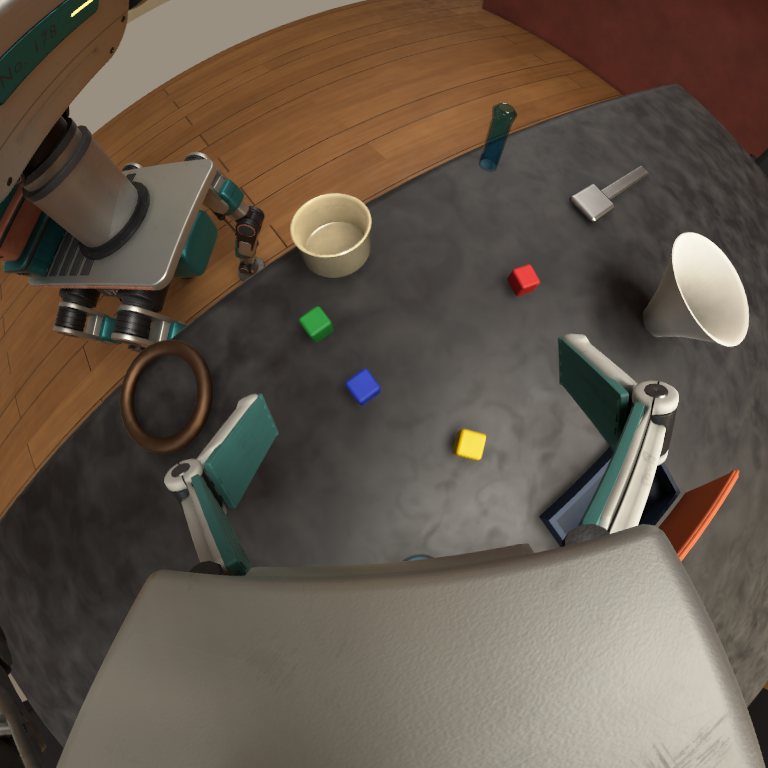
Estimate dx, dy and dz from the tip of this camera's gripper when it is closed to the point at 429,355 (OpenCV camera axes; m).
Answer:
(0.028, -0.027, 0.150)

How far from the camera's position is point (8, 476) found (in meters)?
1.001

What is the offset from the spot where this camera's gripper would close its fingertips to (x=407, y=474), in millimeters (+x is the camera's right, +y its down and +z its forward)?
(8, 74, 130)

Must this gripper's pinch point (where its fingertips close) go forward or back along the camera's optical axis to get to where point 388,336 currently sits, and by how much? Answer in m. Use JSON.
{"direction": "forward", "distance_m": 0.153}

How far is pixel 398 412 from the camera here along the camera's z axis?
0.312 m

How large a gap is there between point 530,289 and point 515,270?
0.079 feet

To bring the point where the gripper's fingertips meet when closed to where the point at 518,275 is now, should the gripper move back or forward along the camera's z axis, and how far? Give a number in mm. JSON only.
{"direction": "forward", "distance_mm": 141}

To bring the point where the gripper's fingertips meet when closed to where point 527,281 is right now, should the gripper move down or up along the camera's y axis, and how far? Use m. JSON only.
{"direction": "up", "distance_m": 0.096}

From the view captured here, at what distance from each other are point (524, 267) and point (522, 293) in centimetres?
2.5

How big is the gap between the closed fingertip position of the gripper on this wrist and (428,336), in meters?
0.162

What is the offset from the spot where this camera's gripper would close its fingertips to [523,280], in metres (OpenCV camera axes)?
(0.116, -0.097, 0.140)

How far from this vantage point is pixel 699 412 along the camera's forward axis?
0.308m

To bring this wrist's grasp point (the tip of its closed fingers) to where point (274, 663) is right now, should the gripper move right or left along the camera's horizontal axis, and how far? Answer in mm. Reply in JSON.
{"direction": "left", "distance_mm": 27}

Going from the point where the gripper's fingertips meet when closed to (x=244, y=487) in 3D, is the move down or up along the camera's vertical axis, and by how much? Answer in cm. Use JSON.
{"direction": "down", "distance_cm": 4.3}

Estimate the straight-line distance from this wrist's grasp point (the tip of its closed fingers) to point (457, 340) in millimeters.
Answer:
167

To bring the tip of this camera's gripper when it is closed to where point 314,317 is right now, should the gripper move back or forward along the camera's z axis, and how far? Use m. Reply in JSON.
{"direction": "forward", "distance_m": 0.134}

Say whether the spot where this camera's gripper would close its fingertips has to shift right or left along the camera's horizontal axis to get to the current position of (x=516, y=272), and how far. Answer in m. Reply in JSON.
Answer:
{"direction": "right", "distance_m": 0.110}

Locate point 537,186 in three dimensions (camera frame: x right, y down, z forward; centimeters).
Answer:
(17.9, -23.1, 36.1)

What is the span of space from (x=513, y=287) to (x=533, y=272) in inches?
0.97

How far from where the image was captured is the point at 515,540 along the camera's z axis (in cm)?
28.9
